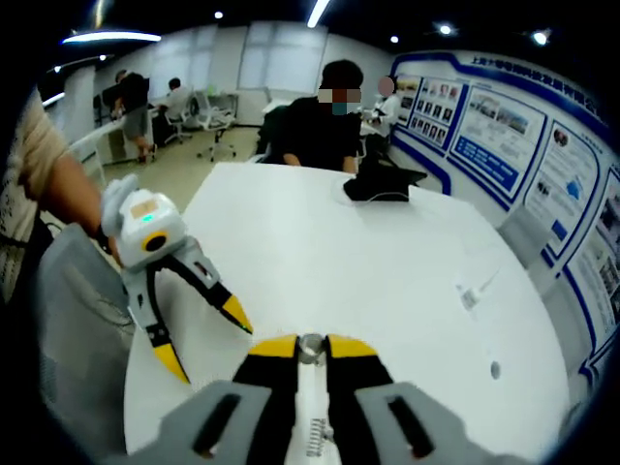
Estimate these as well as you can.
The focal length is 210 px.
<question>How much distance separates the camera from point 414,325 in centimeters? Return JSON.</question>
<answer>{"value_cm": 27.7}</answer>
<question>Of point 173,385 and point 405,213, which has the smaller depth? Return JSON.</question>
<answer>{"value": "point 173,385"}</answer>
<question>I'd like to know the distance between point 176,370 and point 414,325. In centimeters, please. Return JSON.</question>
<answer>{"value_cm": 32.6}</answer>
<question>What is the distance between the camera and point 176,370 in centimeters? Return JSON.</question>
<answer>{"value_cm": 13.1}</answer>
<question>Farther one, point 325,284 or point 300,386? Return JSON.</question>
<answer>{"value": "point 325,284"}</answer>
